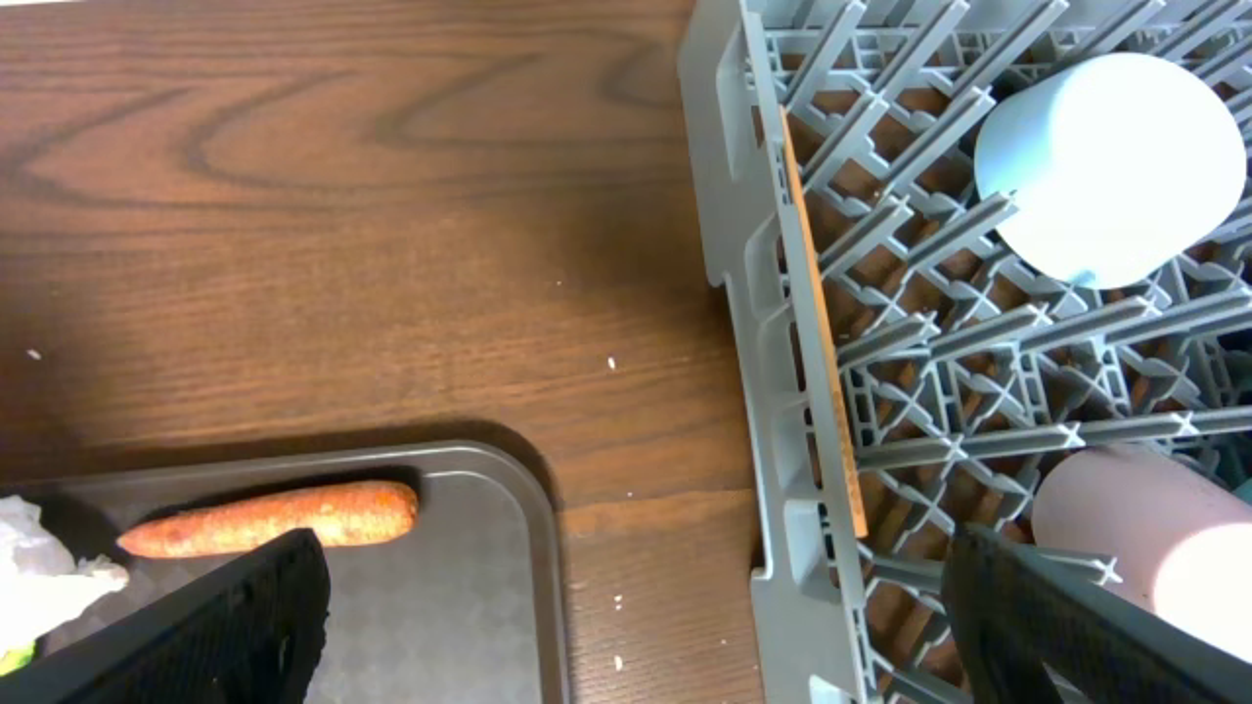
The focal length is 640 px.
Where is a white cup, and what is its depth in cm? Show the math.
Position in the image: (1110, 145)
Endpoints: (1064, 71), (1161, 265)
Size in pixels = √((1161 − 1064)² + (265 − 71)²) = 217 px
Actual size ≈ 10.3 cm
Distance from the camera = focal length × actual size / size in pixels = 640 × 10.3 / 217 = 30.4 cm
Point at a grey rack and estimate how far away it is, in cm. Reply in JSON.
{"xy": [1010, 368], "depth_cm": 34.5}
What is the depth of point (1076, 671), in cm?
6.9
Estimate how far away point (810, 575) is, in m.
0.258
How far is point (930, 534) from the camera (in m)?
0.330
